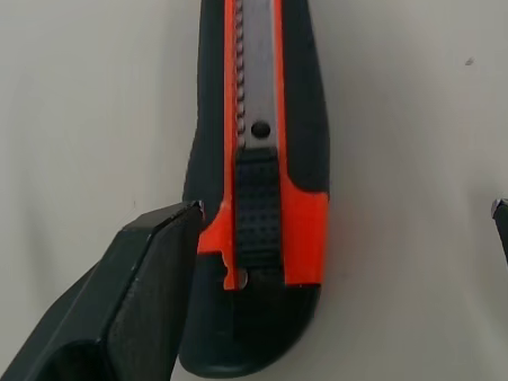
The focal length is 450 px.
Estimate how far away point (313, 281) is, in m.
0.105
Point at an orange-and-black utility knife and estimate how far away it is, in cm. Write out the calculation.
Location: (258, 171)
Endpoints: (192, 148), (328, 151)
Apparent span = √((328 - 192)² + (151 - 148)²) = 136 px
True span ≈ 3.5 cm
Distance from the camera = focal length × true span / apparent span = 450 × 3.5 / 136 = 11.6 cm
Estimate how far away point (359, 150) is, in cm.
12.5
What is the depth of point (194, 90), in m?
0.133
